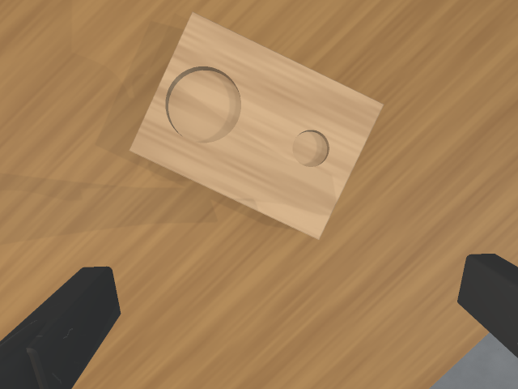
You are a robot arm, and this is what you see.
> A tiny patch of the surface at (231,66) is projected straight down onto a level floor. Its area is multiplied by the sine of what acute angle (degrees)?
90 deg
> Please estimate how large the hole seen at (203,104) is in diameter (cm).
3.7 centimetres
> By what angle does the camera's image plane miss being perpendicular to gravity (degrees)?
2 deg
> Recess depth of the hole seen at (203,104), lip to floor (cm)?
0.5 centimetres
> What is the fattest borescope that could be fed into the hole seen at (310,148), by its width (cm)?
1.8 centimetres
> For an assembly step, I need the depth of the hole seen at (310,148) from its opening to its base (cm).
0.4 centimetres
